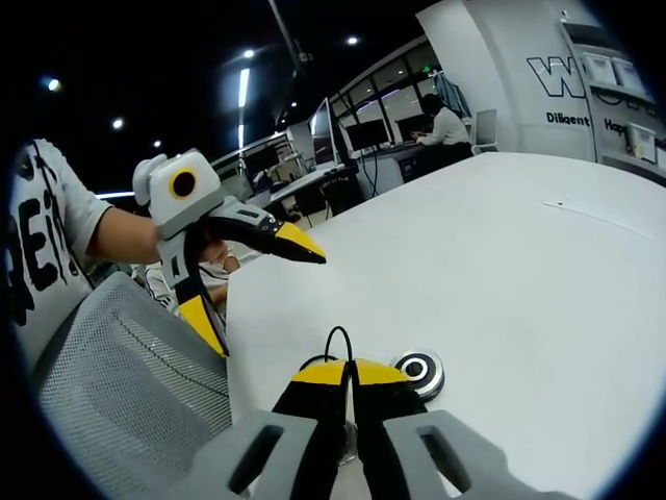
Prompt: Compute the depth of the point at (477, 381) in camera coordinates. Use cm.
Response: 12.2 cm

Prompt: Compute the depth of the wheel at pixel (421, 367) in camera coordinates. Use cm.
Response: 13.8 cm

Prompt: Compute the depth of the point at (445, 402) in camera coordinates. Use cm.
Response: 12.0 cm

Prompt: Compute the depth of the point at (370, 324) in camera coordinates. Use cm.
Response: 22.1 cm

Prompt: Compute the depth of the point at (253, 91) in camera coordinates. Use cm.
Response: 278.5 cm

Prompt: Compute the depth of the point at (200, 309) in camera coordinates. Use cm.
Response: 12.9 cm

